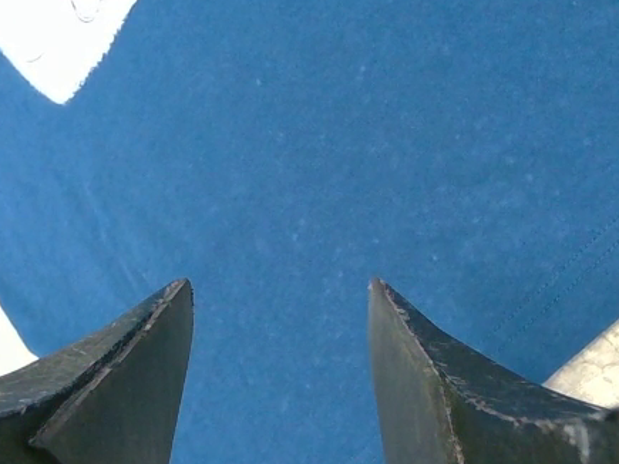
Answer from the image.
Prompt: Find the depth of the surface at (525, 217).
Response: 21.3 centimeters

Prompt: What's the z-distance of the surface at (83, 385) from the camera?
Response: 8.1 centimeters

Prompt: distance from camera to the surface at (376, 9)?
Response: 23.6 centimeters

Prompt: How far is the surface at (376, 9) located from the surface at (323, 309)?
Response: 13.1 centimeters

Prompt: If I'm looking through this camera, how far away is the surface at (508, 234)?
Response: 21.6 centimeters

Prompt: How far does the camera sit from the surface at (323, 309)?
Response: 24.9 centimeters

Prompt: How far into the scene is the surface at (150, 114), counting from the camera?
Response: 28.8 centimeters

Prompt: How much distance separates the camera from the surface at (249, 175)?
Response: 26.4 centimeters

